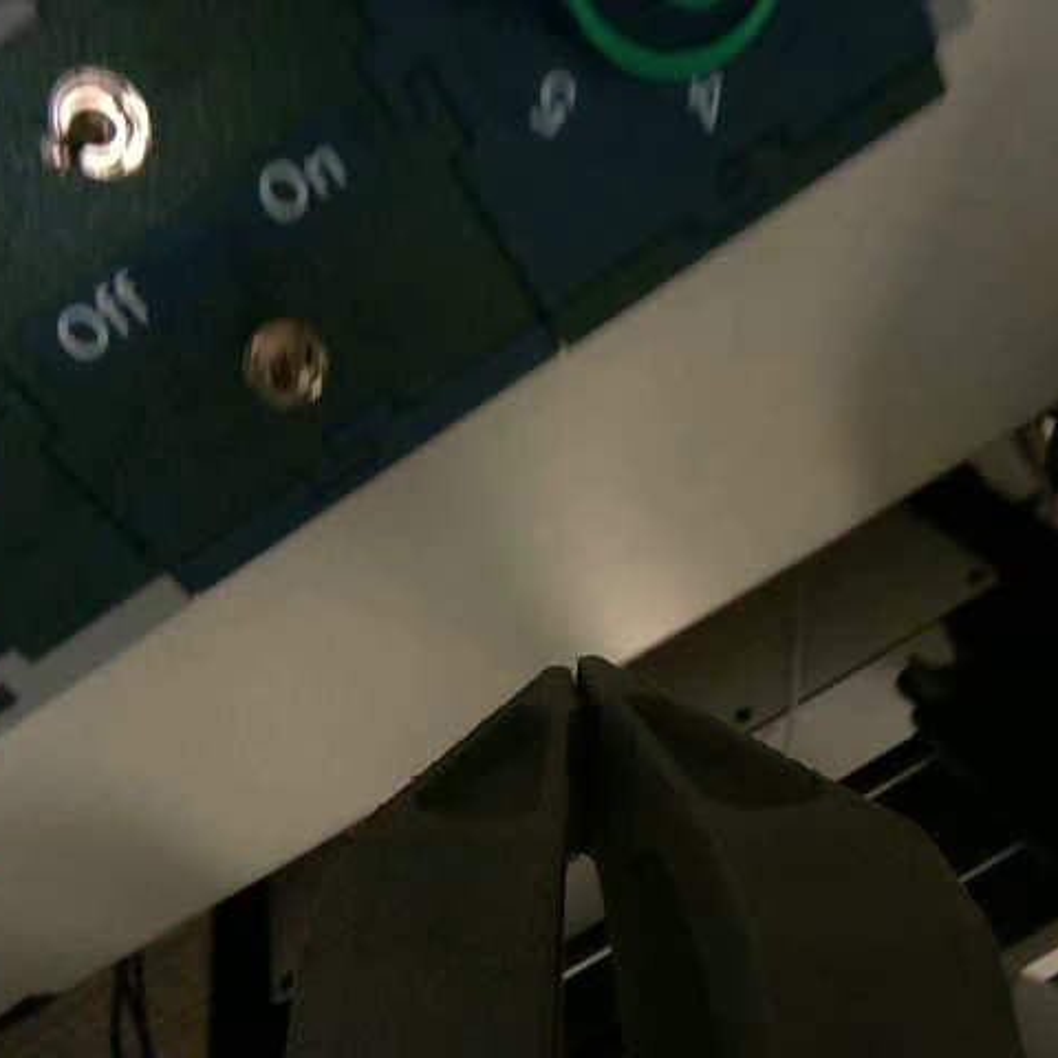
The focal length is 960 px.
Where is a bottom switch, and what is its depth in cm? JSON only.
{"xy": [285, 364], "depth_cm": 19.3}
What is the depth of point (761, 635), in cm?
53.2
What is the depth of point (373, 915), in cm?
7.2
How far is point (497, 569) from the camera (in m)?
0.326
